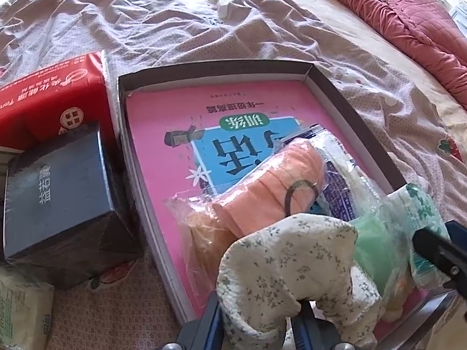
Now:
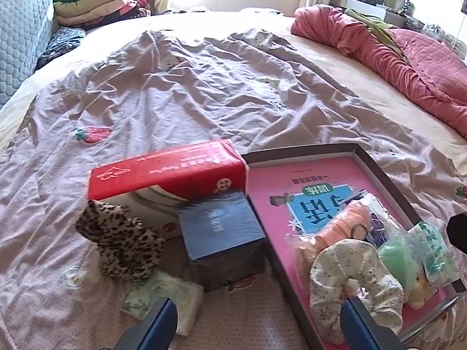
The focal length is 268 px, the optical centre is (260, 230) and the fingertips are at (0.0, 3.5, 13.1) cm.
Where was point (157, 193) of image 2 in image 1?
out of view
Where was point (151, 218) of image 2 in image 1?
out of view
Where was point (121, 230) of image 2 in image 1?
out of view
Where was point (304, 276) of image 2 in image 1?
[197, 274]
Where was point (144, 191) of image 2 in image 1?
out of view
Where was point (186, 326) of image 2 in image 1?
out of view
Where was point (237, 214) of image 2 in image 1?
[78, 170]
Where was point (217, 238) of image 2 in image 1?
[43, 216]
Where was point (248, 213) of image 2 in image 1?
[95, 167]
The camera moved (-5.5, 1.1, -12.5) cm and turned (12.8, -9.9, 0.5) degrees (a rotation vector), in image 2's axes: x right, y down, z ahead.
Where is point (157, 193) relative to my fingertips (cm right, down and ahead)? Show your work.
In image 1: out of view, so can't triangulate
Depth by eye: about 25.6 cm
Right of the camera: about -10.5 cm
Down from the camera: about -3.8 cm
Offset = (right, down, depth) - fingertips = (-10.5, -3.8, 25.6) - (0.0, 3.5, 13.1) = (-10.5, -7.3, 12.5) cm
Between the fingers? no
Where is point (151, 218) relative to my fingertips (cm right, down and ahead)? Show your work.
In image 1: out of view, so can't triangulate
Depth by eye: about 27.2 cm
Right of the camera: about -11.8 cm
Down from the camera: about -1.3 cm
Offset = (right, down, depth) - fingertips = (-11.8, -1.3, 27.2) - (0.0, 3.5, 13.1) = (-11.8, -4.8, 14.1) cm
Between the fingers? no
